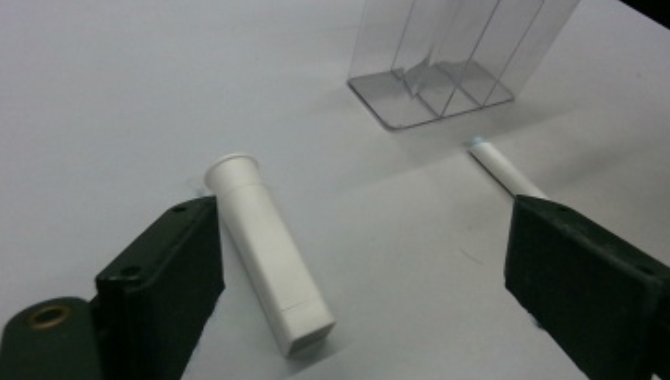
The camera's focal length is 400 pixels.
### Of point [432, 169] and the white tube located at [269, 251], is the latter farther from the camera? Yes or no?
no

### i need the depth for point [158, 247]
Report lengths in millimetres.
74 mm

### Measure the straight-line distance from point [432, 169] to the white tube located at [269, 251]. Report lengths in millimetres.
123 mm

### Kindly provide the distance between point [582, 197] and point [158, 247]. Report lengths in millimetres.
260 mm

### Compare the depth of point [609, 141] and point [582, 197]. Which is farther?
point [609, 141]

